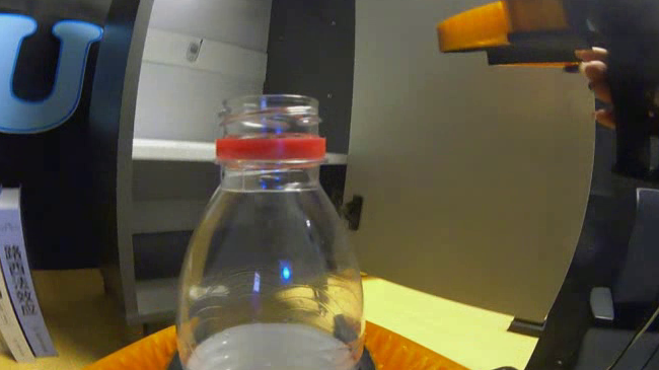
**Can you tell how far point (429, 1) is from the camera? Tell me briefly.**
Close to 40.1 centimeters.

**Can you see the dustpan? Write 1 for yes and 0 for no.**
0

